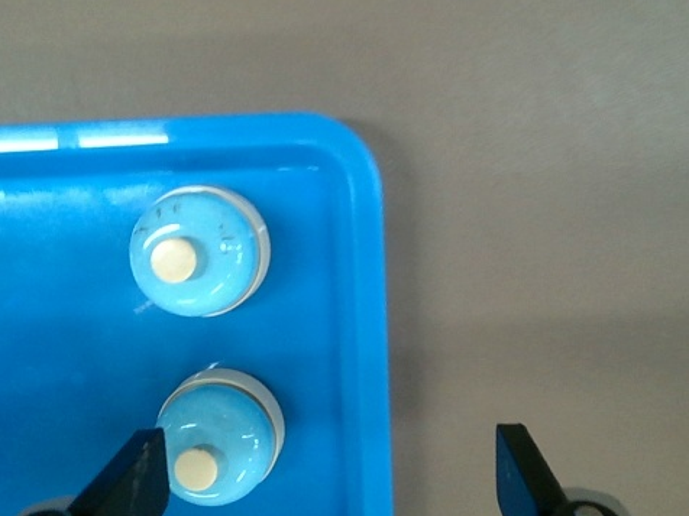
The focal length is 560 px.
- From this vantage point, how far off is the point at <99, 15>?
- 275mm
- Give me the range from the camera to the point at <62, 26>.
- 278mm
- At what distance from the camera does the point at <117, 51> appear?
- 277mm
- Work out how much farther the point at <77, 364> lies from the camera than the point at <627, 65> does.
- 51mm
